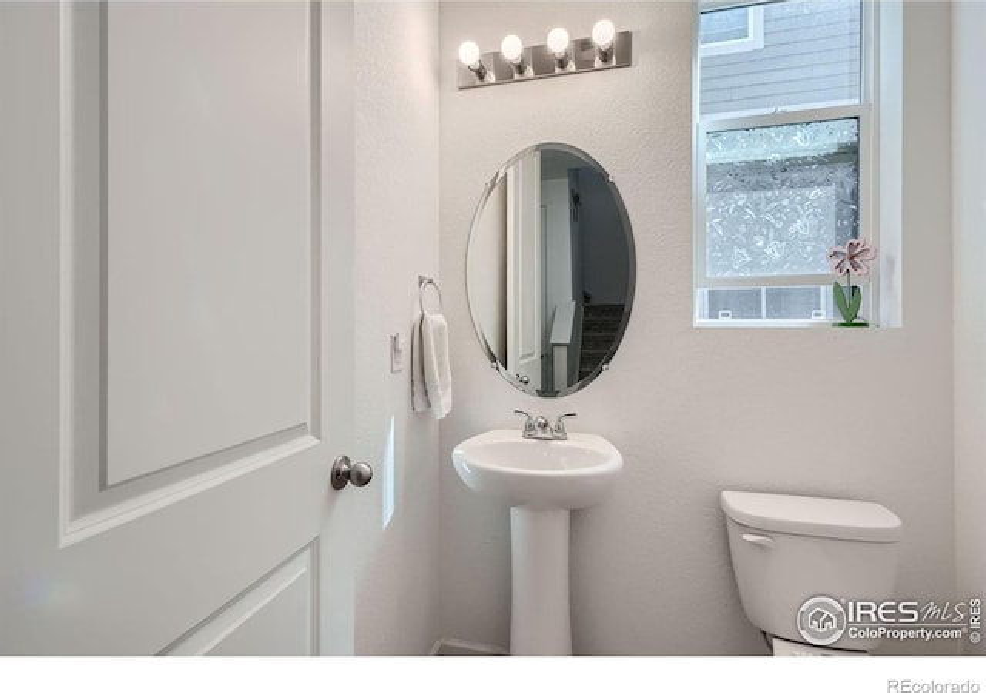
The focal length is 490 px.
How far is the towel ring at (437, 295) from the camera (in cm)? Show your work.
Endpoints: (429, 276), (430, 312)
Actual size: about 11.8 cm
Size in pixels = sqrt((430 - 429)^2 + (312 - 276)^2) = 36 px
Distance = focal length * actual size / size in pixels = 490 * 11.8 / 36 = 160.6 cm
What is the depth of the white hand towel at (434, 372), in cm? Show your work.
Endpoints: (433, 313), (440, 419)
Actual size: about 33.8 cm
Size in pixels = sqrt((440 - 433)^2 + (419 - 313)^2) = 106 px
Distance = focal length * actual size / size in pixels = 490 * 33.8 / 106 = 156.2 cm
